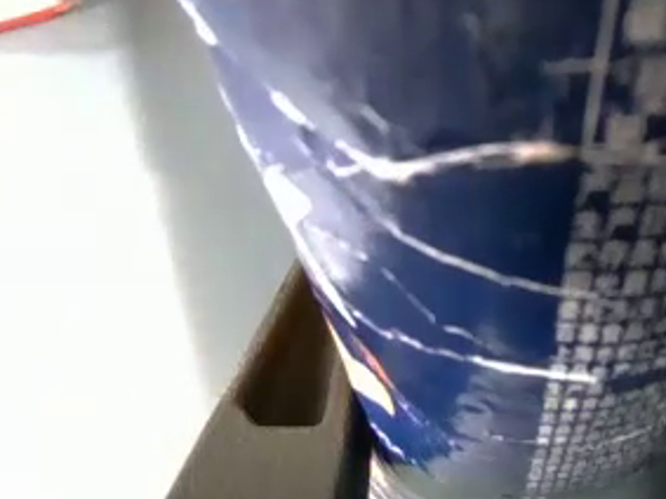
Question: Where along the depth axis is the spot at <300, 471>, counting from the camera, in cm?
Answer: 8.5 cm

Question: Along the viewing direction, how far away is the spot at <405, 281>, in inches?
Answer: 2.3 in

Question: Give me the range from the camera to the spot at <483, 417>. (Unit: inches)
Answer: 2.9 in

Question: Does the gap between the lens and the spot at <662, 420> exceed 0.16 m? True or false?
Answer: False

